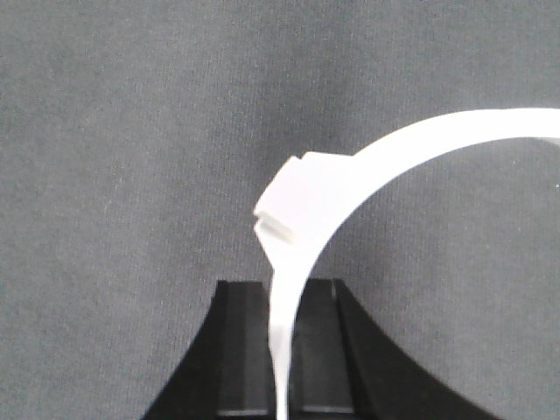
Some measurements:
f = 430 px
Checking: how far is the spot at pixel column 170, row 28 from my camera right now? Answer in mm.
Close to 295mm.
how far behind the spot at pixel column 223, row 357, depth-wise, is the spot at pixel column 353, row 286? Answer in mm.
It's 182mm farther away.
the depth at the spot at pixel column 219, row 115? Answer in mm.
It's 286mm away.
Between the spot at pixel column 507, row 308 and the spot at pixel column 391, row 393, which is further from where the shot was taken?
The farther one is the spot at pixel column 507, row 308.
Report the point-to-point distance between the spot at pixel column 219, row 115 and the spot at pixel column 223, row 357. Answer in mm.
Just about 220mm.
